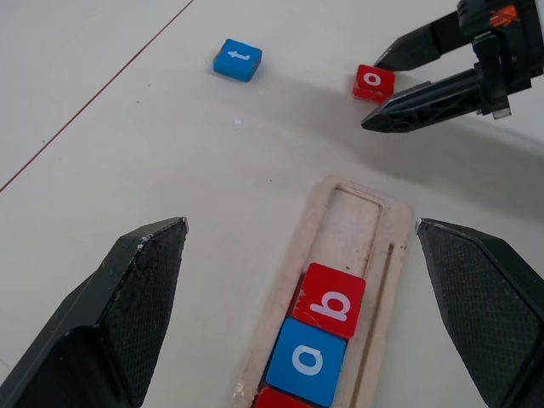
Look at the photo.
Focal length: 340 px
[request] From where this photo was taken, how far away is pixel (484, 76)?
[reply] 178 mm
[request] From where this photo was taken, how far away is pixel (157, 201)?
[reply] 199 mm
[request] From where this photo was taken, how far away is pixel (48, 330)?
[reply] 57 mm
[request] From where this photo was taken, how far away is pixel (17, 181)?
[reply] 196 mm
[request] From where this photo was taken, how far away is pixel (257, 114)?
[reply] 244 mm
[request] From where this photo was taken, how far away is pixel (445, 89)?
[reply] 196 mm
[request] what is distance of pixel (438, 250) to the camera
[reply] 91 mm
